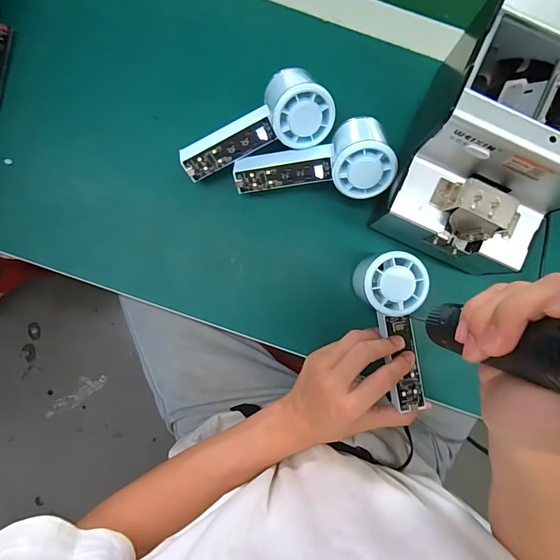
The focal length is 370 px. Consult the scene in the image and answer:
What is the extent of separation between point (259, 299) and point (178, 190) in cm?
14.2

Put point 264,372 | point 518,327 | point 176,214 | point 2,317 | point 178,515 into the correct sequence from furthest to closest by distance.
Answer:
1. point 2,317
2. point 264,372
3. point 176,214
4. point 178,515
5. point 518,327

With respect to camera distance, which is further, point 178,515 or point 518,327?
point 178,515

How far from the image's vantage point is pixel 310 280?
39.6 cm

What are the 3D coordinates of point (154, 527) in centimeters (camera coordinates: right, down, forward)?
(-10.8, 21.3, 32.5)

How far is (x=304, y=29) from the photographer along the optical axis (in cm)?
39.9

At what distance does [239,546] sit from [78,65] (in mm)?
461

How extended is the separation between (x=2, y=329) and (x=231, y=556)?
3.648ft

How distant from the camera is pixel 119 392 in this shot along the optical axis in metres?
1.123

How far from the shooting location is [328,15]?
40.4 centimetres

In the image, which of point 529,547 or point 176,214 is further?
point 176,214

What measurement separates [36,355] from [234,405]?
837 mm

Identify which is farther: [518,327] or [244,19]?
[244,19]

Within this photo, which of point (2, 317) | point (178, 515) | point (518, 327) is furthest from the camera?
point (2, 317)

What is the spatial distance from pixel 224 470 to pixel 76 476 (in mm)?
1018

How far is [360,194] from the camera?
1.163 feet

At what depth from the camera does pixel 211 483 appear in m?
0.352

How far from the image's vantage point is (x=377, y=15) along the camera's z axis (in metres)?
0.398

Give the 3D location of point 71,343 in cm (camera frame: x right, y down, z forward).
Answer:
(-63.9, 19.4, 115.6)

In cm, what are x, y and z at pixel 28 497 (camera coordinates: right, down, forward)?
(-71.1, 61.5, 107.4)

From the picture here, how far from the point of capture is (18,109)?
387 mm

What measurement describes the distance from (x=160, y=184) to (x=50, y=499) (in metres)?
1.150

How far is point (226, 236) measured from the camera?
1.287ft
